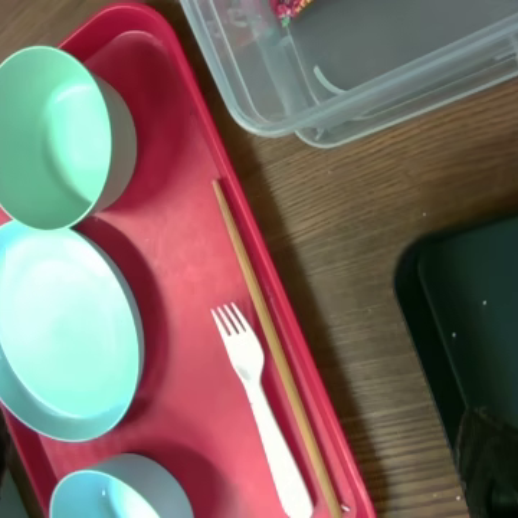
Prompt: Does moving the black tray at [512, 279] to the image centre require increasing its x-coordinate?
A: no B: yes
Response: A

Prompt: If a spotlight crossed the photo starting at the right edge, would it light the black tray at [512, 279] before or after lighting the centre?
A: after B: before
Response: B

